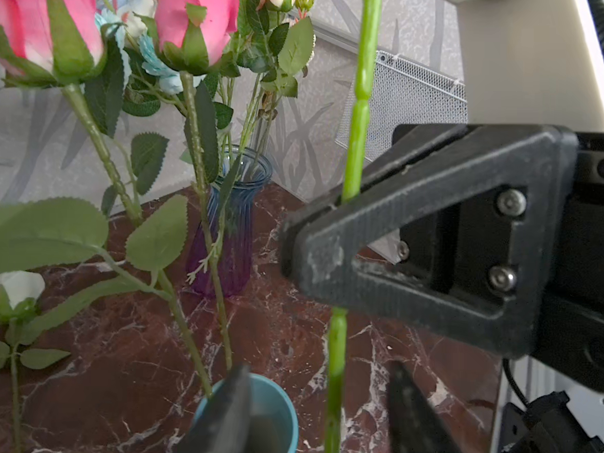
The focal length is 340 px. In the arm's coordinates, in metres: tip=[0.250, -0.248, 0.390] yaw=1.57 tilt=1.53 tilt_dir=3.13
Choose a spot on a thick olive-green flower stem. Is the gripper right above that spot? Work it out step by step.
Thick olive-green flower stem: pixel (185, 75)
Going straight down, the gripper lands at: (315, 382)
Error right in the image ≈ -0.089 m
Error up in the image ≈ 0.160 m
Image right, in the arm's axes = (cos(yaw), sin(yaw)) = (cos(1.57), sin(1.57)) = (0.001, 1.000)
Image up, in the arm's axes = (-sin(yaw), cos(yaw)) = (-1.000, 0.001)
Move = error right × image right + error up × image up = -0.089 × (0.001, 1.000) + 0.160 × (-1.000, 0.001) = (-0.160, -0.089) m
Goal = tip + move = (0.250, -0.248) + (-0.160, -0.089) = (0.090, -0.337) m
Distance to move = √((-0.160)² + (-0.089)²) = 0.183 m
Lined up (within 0.02 m)? 0.183 ≥ 0.02, so no
